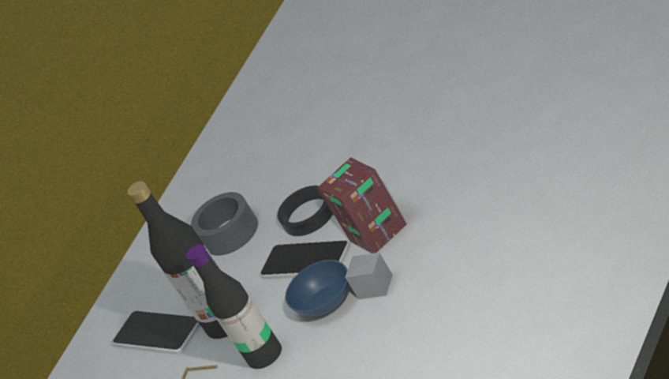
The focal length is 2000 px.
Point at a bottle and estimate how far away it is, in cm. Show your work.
Pixel: (236, 312)
Opposite edges: (215, 316), (247, 294)
Size in the image = √((247 − 215)² + (316 − 294)²) = 39 px
True size ≈ 5.8 cm
Depth = focal length × true size / size in the image = 2000 × 5.8 / 39 = 297.4 cm
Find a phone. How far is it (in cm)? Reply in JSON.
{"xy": [156, 332], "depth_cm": 323.7}
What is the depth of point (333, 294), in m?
3.116
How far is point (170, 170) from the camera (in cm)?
486.5
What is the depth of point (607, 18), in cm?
333.7
